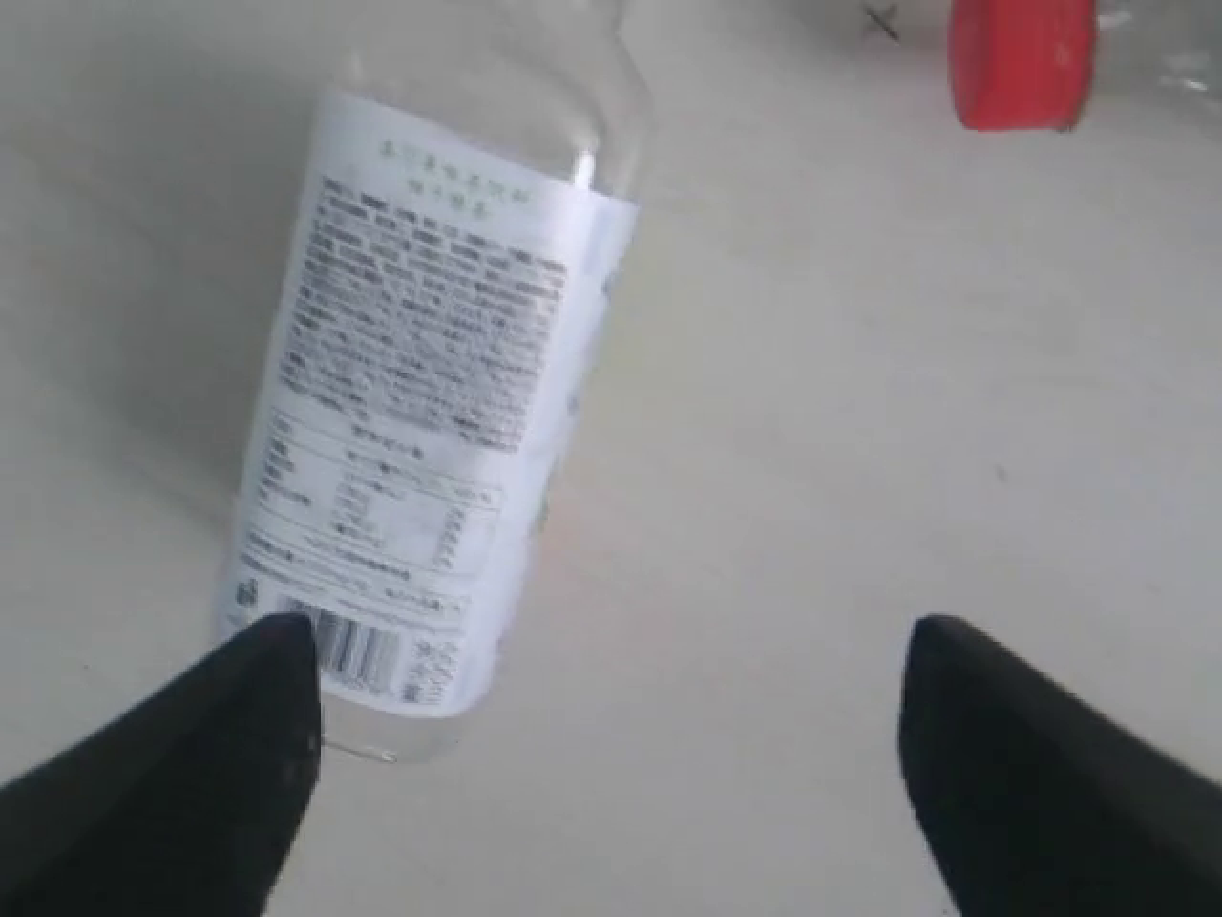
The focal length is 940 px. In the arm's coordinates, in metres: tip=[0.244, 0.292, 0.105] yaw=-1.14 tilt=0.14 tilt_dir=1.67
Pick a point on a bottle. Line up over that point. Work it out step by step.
Bottle: pixel (468, 211)
Spot straight below the gripper: (674, 411)
Error right in the picture ~ -0.035 m
Error up in the picture ~ 0.053 m
Picture right, in the arm's axes = (cos(yaw), sin(yaw)) = (cos(-1.14), sin(-1.14)) = (0.418, -0.909)
Picture up, in the arm's axes = (-sin(yaw), cos(yaw)) = (0.909, 0.418)
Move = error right * picture right + error up * picture up = -0.035 * (0.418, -0.909) + 0.053 * (0.909, 0.418) = (0.034, 0.054) m
Target = tip + move = (0.244, 0.292) + (0.034, 0.054) = (0.278, 0.346) m
Distance to move = sqrt(0.034**2 + 0.054**2) = 0.064 m
Lined up already (within 0.02 m)? 0.064 >= 0.02, so no
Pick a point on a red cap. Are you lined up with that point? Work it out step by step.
Red cap: pixel (1020, 52)
Spot straight below the gripper: (674, 411)
Error right in the picture ~ 0.060 m
Error up in the picture ~ 0.082 m
Picture right, in the arm's axes = (cos(yaw), sin(yaw)) = (cos(-1.14), sin(-1.14)) = (0.418, -0.909)
Picture up, in the arm's axes = (-sin(yaw), cos(yaw)) = (0.909, 0.418)
Move = error right * picture right + error up * picture up = 0.060 * (0.418, -0.909) + 0.082 * (0.909, 0.418) = (0.100, -0.020) m
Target = tip + move = (0.244, 0.292) + (0.100, -0.020) = (0.344, 0.272) m
Distance to move = sqrt(0.100**2 + (-0.020)**2) = 0.102 m
Lined up (within 0.02 m)? 0.102 >= 0.02, so no
